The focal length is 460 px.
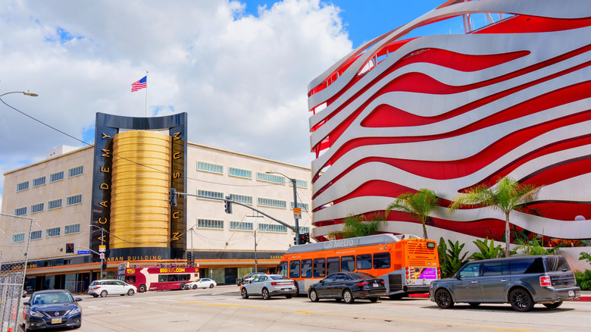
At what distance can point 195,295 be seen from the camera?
3966cm

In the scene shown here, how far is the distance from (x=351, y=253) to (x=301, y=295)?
254 inches

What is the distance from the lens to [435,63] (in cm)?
3894

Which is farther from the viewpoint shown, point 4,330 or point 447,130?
point 447,130

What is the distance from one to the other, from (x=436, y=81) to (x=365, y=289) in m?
23.1

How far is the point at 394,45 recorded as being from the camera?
154 ft

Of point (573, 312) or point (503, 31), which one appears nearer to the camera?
point (573, 312)

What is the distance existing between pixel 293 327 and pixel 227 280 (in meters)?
61.0

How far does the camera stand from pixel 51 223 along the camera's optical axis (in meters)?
73.2

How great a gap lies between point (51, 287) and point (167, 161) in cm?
2892

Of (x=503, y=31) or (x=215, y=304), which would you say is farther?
(x=503, y=31)

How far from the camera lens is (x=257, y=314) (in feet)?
60.3

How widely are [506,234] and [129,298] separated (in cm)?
3032

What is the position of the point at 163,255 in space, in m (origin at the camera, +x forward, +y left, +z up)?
(64.12, 18.32, -12.34)

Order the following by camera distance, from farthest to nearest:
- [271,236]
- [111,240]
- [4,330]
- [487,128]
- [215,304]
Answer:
1. [271,236]
2. [111,240]
3. [487,128]
4. [215,304]
5. [4,330]

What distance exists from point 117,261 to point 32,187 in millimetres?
28555

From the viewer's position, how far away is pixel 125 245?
207ft

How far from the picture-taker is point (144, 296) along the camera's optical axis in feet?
135

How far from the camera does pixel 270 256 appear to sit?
75.6 m

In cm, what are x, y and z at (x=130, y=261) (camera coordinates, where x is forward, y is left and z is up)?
(6178, 2200, -1270)

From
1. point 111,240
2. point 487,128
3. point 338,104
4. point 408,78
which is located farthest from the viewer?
point 111,240

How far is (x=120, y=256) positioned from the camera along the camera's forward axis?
62.7 meters

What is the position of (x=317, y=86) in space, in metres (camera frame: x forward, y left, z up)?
(55.62, -2.69, 9.52)
